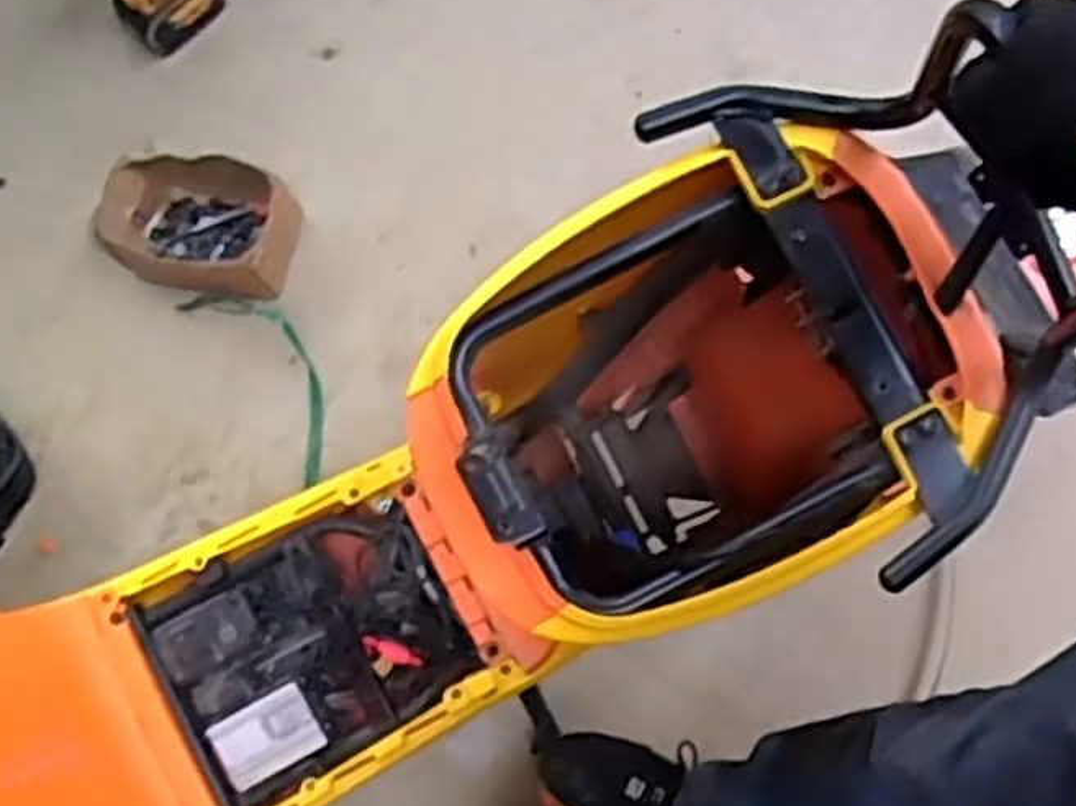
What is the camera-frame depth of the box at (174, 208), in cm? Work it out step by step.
Edges: (91, 222), (303, 222)
Actual size across the line of sight ≈ 25.7 cm
Size in pixels = 303 - 91 = 212 px
Focal length ≈ 1100 px
Depth = focal length * actual size / size in pixels = 1100 * 25.7 / 212 = 133.3 cm
